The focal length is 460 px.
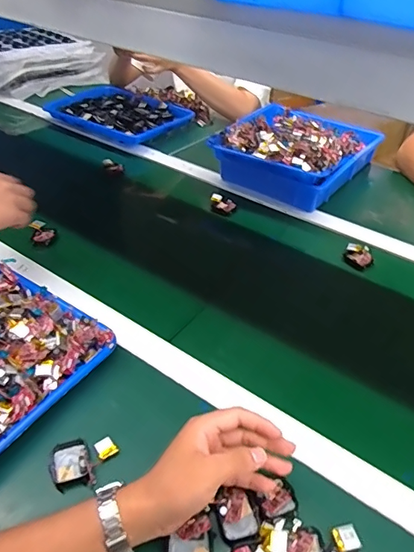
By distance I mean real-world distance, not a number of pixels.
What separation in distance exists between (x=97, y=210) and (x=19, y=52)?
1.545 feet

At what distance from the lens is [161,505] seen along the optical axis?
38.7 centimetres

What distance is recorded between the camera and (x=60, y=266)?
813 millimetres

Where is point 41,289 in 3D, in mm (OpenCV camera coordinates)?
(-222, 17, 624)

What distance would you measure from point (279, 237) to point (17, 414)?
49.0 cm

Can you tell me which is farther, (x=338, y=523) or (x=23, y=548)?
(x=338, y=523)

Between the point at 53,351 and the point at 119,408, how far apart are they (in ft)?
0.338

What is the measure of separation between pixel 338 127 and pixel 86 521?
0.934 m

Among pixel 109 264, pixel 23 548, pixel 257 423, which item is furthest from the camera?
pixel 109 264

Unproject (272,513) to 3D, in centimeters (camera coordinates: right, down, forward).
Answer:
(6.1, 22.2, 44.4)

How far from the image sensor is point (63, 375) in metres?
0.543

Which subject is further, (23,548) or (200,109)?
(200,109)

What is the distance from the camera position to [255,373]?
0.587 meters

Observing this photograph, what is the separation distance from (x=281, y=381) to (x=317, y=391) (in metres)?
0.047

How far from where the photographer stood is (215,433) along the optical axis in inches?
16.66

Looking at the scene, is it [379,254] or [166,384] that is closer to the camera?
[166,384]

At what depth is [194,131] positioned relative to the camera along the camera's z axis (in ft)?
3.789

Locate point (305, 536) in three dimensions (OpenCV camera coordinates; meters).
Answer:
(0.090, 0.236, 0.431)

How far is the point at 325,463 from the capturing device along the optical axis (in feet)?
1.709

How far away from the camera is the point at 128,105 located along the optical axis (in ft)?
3.845

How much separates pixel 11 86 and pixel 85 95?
21.9 centimetres

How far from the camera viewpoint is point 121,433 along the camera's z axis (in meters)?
0.527

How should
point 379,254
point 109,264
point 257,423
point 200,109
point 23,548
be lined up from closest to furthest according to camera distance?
point 23,548
point 257,423
point 379,254
point 109,264
point 200,109
